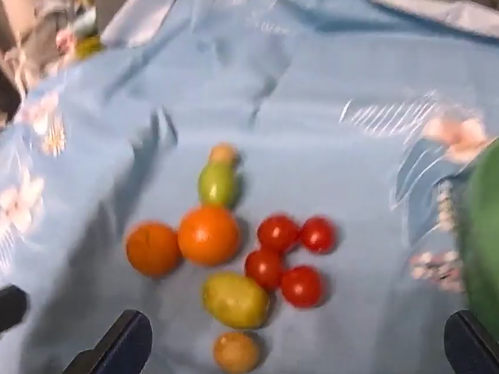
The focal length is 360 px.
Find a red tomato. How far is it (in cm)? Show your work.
Position in the image: (301, 287)
Edge pixels: (301, 265), (301, 308)
Size in pixels = 308 - 265 = 43 px
True size: about 2.8 cm
Depth = focal length * true size / size in pixels = 360 * 2.8 / 43 = 23.4 cm
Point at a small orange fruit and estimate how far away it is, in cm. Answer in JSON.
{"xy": [153, 253], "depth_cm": 24.1}
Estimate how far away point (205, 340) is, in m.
0.223
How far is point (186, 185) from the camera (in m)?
0.323
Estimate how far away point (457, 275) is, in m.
0.206
